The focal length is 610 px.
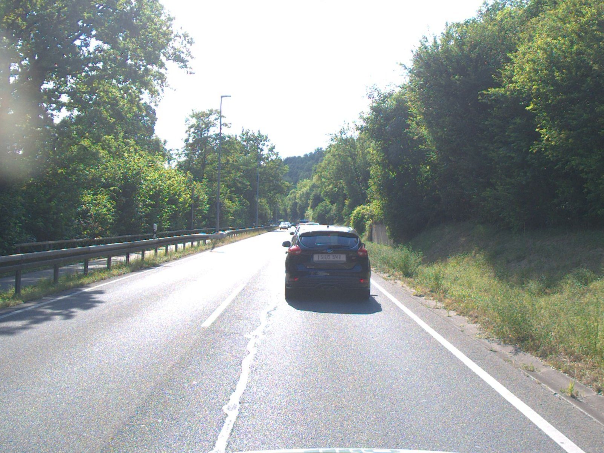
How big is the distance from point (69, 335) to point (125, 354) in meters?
1.53

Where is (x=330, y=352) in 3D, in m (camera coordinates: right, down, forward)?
(0.35, 1.45, 7.39)

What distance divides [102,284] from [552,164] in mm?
11208

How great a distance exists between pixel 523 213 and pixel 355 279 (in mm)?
8058

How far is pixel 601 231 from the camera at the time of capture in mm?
13460

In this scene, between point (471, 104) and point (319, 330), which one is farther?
point (471, 104)

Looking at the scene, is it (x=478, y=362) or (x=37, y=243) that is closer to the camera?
(x=478, y=362)

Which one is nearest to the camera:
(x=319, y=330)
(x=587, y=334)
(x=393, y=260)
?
(x=587, y=334)

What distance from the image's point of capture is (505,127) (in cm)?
1634

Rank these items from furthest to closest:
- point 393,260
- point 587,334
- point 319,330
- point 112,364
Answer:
point 393,260, point 319,330, point 587,334, point 112,364

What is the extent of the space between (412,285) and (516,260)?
2629 millimetres

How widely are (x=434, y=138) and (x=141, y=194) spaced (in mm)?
16565

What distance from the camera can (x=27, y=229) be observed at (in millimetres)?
20669

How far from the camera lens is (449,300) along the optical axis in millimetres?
11830

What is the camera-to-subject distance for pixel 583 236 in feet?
44.0

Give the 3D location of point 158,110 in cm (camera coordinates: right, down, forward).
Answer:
(-1407, -1087, 6005)

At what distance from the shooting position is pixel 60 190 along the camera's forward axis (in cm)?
2356

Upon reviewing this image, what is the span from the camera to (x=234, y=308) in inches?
429

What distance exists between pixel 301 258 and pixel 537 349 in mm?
5491

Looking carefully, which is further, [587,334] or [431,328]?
[431,328]

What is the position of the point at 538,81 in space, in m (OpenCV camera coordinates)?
(5.30, -3.09, 13.48)

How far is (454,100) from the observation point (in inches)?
749

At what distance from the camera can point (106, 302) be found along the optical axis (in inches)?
460
